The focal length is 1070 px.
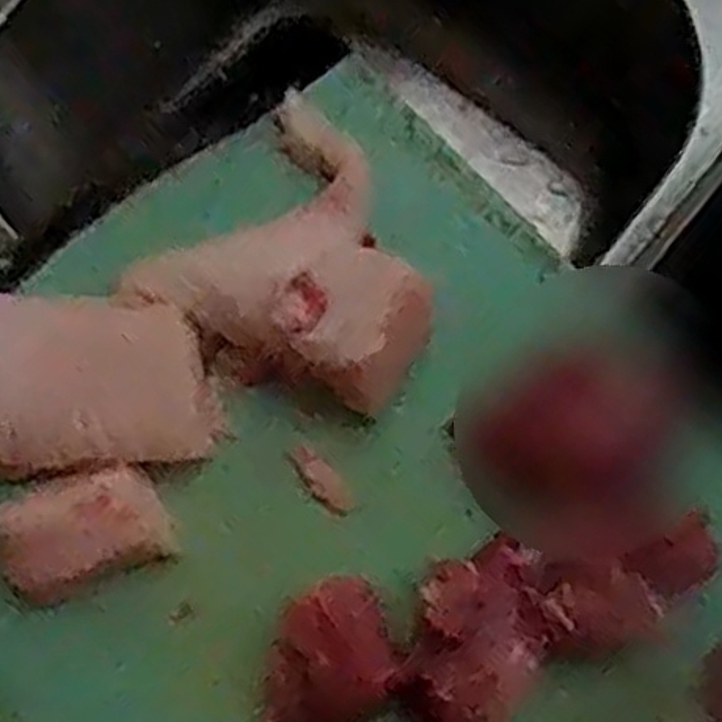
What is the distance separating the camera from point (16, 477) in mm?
430

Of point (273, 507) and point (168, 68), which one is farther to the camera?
point (168, 68)

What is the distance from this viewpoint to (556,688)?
40.5cm

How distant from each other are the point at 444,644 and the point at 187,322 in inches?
6.52

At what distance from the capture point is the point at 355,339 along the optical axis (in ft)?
1.350

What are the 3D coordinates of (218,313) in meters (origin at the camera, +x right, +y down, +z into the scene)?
(-0.058, -0.019, 0.441)

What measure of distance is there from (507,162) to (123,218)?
12.15 inches

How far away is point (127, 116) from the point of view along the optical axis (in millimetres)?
617

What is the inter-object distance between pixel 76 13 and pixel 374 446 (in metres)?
0.294

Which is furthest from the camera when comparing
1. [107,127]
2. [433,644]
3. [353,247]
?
[107,127]

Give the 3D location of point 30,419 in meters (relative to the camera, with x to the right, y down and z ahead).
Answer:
(-0.133, 0.024, 0.431)

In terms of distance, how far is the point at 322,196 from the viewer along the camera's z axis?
1.492 feet

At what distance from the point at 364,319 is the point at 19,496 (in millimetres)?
155

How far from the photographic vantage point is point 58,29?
1.866 ft

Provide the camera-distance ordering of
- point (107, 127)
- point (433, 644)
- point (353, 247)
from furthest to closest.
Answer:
point (107, 127) > point (353, 247) > point (433, 644)

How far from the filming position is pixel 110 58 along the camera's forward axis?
594 millimetres

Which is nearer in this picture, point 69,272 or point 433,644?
point 433,644

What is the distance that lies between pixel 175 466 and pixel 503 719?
164 mm

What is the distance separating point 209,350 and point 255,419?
3.4 centimetres

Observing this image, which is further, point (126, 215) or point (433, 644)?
point (126, 215)

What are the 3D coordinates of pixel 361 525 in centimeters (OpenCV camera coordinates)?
(0.0, 6.7, 43.2)

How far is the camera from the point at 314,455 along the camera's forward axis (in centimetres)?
43.4

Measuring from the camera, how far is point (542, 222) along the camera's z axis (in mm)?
683
